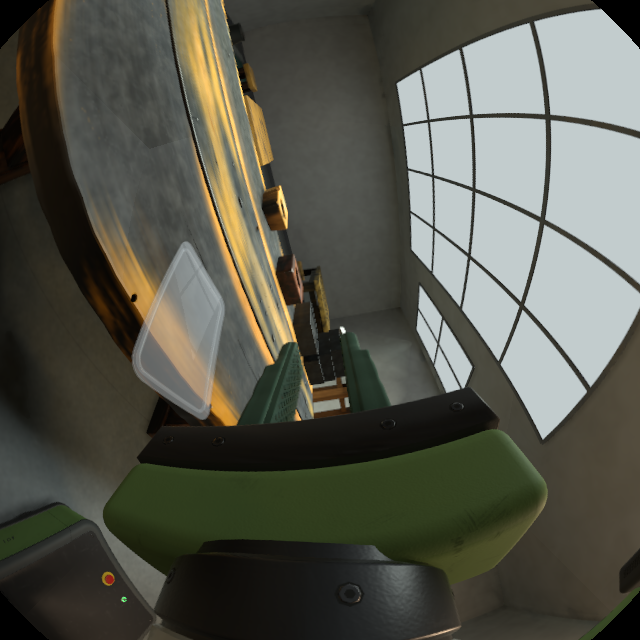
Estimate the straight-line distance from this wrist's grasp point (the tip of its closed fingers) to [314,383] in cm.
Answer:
136.0

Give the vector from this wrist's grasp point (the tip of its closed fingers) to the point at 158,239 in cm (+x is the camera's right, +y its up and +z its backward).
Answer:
(-23.3, 14.0, -11.6)

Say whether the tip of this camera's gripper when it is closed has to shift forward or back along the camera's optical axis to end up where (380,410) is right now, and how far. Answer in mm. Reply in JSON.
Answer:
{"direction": "back", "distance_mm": 114}

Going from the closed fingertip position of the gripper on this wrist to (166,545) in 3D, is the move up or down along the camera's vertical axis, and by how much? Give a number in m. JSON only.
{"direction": "down", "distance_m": 0.025}

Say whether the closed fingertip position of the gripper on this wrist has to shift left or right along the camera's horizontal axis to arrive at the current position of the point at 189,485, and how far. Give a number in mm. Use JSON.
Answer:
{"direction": "left", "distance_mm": 34}

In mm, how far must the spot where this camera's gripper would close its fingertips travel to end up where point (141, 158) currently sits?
368

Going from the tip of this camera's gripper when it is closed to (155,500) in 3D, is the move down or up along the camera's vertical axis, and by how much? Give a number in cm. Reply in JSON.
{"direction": "down", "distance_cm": 2.1}

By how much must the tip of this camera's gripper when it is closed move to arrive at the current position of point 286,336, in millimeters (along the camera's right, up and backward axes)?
(-146, -48, -906)

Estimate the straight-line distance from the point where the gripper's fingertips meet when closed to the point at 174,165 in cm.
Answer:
42.2

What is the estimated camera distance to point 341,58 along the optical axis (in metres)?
3.519

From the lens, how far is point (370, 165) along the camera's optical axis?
527.7 centimetres

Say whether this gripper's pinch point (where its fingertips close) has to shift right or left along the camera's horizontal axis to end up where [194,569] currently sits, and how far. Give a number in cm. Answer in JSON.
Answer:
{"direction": "left", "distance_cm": 2.1}

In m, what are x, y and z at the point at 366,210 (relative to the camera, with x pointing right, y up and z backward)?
(1.195, 2.815, -6.012)

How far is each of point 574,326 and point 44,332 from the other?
334.7 centimetres

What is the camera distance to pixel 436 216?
3965 mm

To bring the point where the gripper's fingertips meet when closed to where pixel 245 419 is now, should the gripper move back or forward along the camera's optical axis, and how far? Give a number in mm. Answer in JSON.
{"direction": "back", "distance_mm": 89}

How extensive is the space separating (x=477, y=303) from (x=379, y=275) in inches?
163.97

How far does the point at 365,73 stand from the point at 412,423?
687.5 centimetres

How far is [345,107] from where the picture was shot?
4.353 meters

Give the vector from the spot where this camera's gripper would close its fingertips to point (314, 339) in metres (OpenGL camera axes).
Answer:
(-0.029, -0.078, -1.133)
